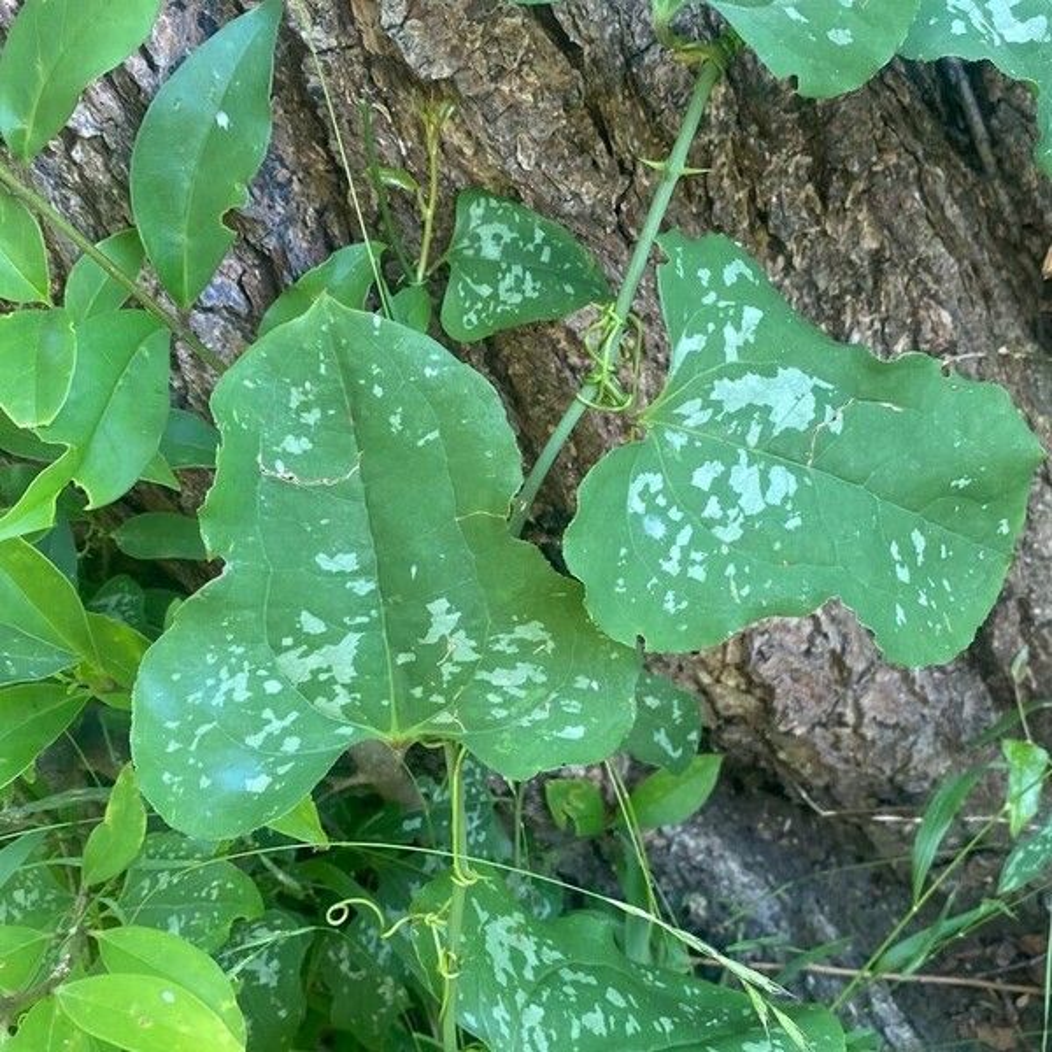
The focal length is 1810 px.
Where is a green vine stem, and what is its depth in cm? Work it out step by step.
Location: (630, 283)
Opposite edges: (521, 532), (721, 55)
Apparent span = √((721 - 521)² + (532 - 55)²) = 517 px
Real span ≈ 9.5 cm
Depth = focal length × real span / apparent span = 1810 × 9.5 / 517 = 33.3 cm
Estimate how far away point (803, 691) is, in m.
0.439
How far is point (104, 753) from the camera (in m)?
0.421
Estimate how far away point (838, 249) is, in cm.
37.3
